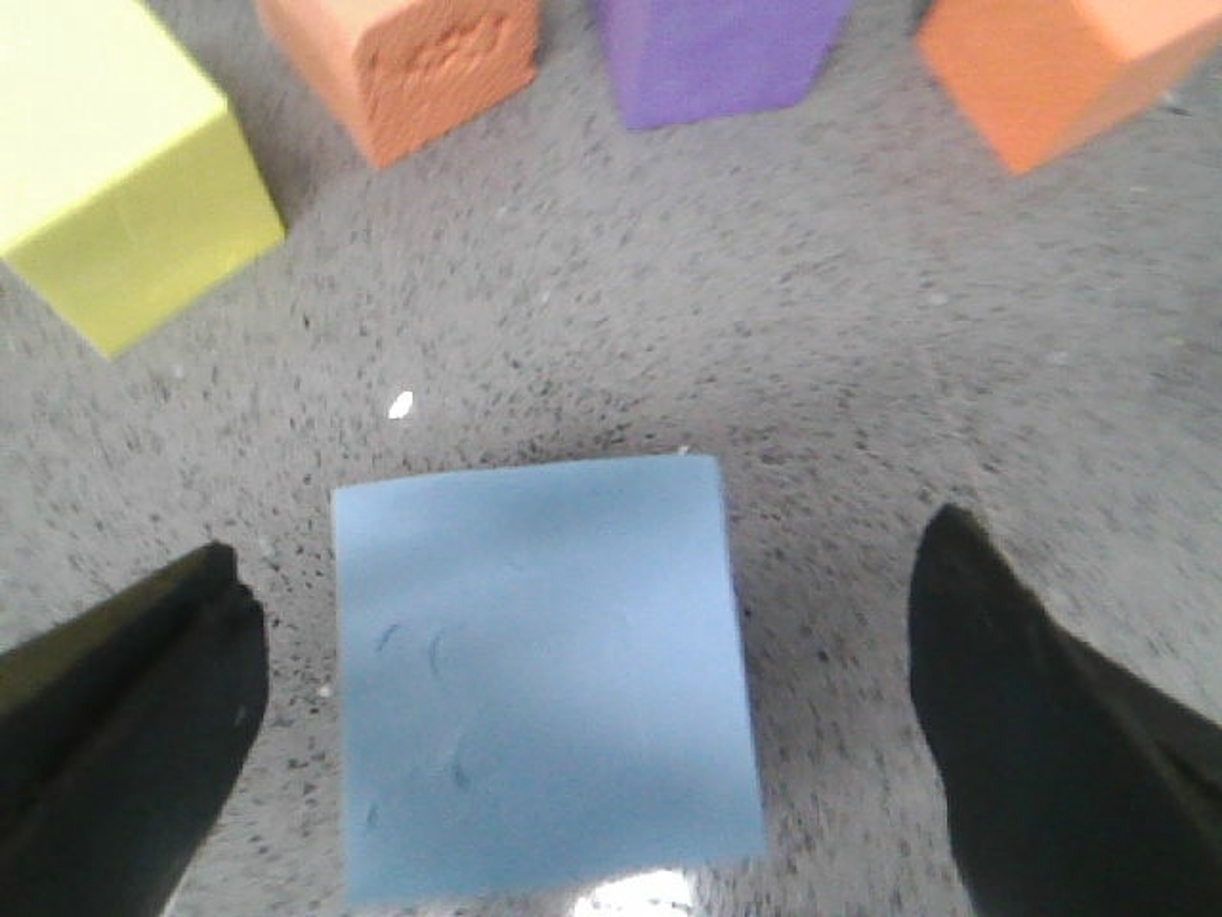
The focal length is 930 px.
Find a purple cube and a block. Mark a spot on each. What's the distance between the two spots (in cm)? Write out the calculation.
Purple cube: at (684, 58), depth ≈ 26.8 cm
Block: at (138, 205), depth ≈ 22.0 cm
Gap in the image plane ≈ 14.1 cm
Depth gap = 26.8 - 22.0 = 4.8 cm
Total distance = sqrt(gap in the image plane^2 + depth gap^2) = sqrt(14.1^2 + 4.8^2) = 14.9 cm
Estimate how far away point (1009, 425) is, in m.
0.280
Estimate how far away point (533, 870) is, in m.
0.127
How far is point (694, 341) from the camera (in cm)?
27.9
